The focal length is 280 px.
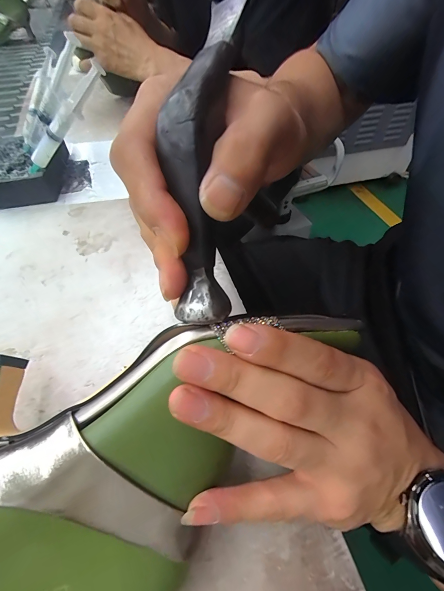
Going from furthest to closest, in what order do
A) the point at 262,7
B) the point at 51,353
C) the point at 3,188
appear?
the point at 262,7 > the point at 3,188 > the point at 51,353

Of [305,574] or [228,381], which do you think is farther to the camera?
[305,574]

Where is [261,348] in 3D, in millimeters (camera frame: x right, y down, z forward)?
(17, 23, 124)

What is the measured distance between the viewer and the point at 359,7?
0.257 metres

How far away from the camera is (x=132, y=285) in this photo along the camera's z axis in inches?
10.58

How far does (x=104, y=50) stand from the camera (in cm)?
48.5

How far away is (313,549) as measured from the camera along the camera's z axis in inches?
6.07

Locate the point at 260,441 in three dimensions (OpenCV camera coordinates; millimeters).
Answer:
(17, 66, 128)

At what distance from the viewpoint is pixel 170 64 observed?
0.491 meters

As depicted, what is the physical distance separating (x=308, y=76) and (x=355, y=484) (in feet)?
1.146

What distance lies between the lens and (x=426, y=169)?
0.770 ft

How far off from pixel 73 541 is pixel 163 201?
0.149 meters

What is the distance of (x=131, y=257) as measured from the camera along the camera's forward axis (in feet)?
0.951

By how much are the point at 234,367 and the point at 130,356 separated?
0.430ft

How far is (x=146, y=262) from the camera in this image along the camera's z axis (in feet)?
0.942

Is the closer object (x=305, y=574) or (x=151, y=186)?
(x=151, y=186)

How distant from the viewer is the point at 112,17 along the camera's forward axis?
46.4cm

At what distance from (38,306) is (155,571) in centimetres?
21.7

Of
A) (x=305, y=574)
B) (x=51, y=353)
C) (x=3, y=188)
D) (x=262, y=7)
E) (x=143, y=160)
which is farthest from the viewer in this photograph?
(x=262, y=7)

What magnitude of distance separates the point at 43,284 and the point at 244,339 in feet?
0.768

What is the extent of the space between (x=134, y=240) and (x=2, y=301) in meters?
0.133

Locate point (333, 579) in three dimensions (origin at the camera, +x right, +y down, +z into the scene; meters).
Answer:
(0.058, 0.147, 0.147)

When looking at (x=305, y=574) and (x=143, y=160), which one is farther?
(x=305, y=574)
